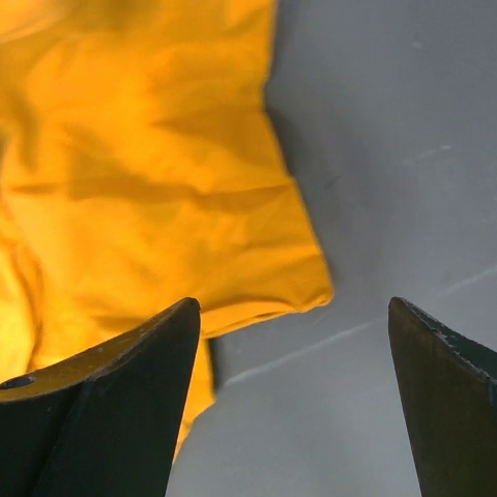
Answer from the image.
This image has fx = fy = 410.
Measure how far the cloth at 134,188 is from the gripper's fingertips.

roughly 7.9 centimetres

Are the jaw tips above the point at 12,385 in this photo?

yes

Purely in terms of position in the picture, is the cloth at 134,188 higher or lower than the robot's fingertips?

higher

